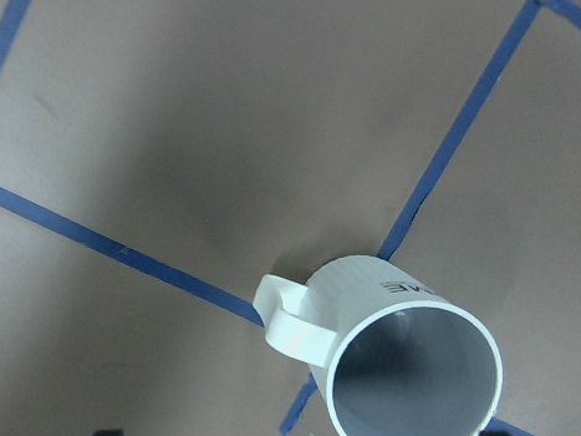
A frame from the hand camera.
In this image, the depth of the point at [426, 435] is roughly 29.0 centimeters.
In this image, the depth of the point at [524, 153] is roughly 35.6 centimeters.
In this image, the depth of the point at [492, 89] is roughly 34.4 centimeters.
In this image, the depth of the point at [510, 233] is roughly 36.5 centimeters.
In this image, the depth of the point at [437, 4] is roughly 32.9 centimeters.
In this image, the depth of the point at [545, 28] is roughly 34.3 centimeters.
